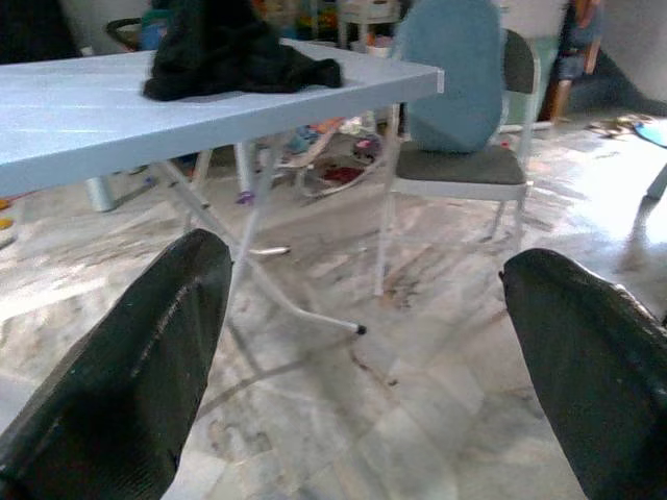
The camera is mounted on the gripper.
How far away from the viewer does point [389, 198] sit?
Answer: Approx. 122.9 centimetres
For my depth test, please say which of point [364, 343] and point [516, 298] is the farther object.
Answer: Point [364, 343]
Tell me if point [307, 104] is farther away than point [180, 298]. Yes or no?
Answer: Yes
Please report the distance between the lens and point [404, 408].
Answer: Approx. 97.6 centimetres
